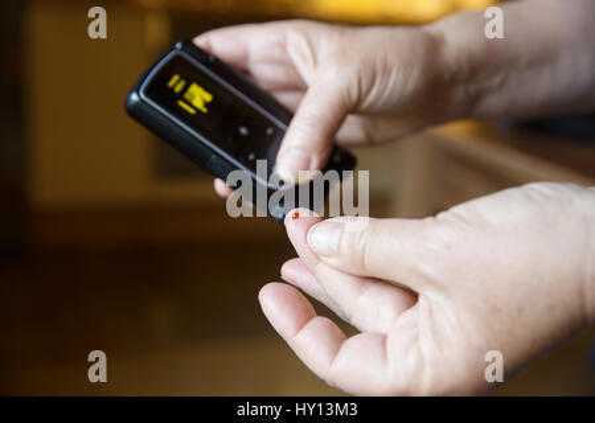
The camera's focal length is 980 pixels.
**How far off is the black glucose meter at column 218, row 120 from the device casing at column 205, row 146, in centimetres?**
1.3 centimetres

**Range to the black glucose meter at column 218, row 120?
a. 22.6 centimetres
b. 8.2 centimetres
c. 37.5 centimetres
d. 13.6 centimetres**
c

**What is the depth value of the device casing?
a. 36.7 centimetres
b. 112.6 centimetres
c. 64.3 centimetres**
a

